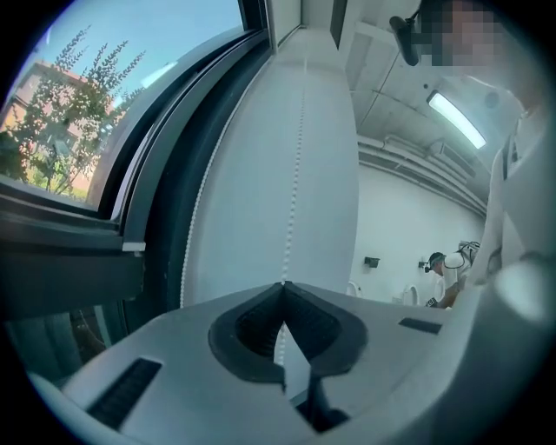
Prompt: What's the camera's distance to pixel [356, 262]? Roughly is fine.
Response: 156 centimetres

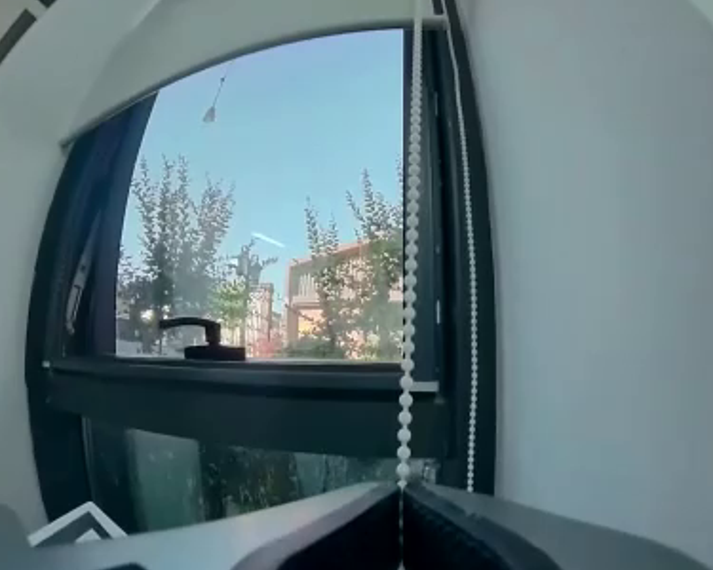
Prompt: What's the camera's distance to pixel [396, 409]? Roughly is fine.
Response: 27 centimetres

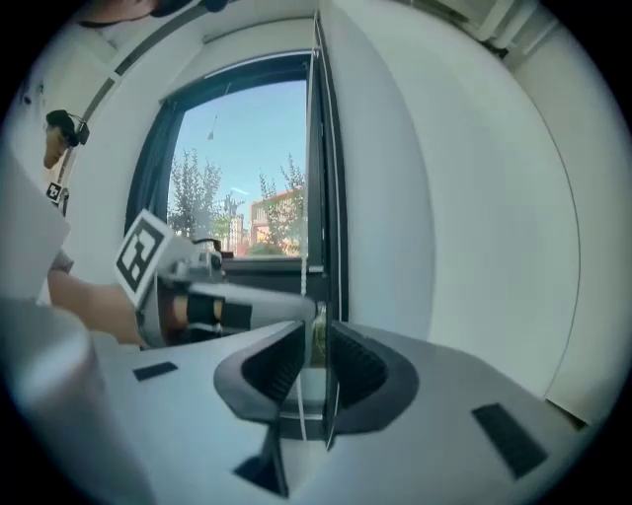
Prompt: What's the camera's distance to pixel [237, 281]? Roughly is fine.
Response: 34 centimetres

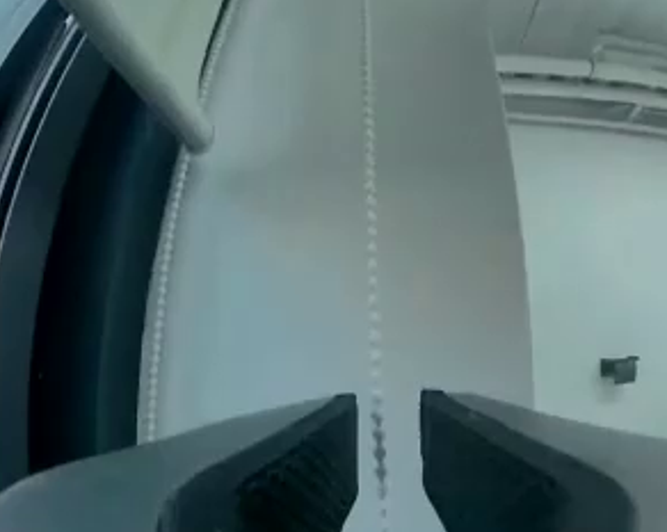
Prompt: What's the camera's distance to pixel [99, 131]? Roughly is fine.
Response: 20 centimetres

